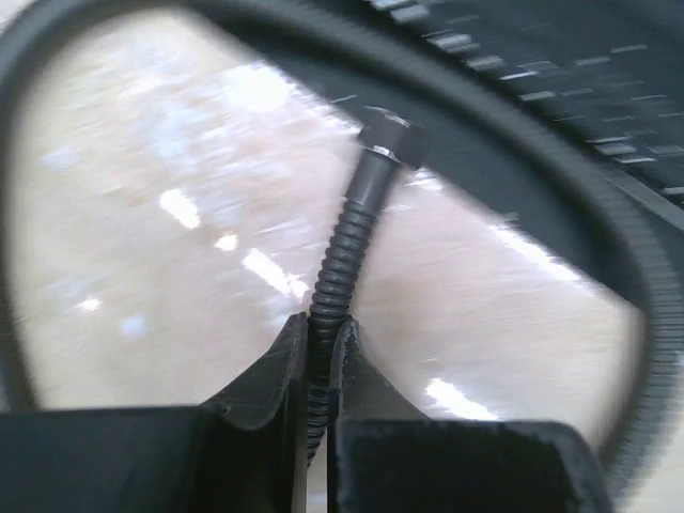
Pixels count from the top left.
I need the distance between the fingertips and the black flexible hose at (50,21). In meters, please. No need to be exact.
0.15

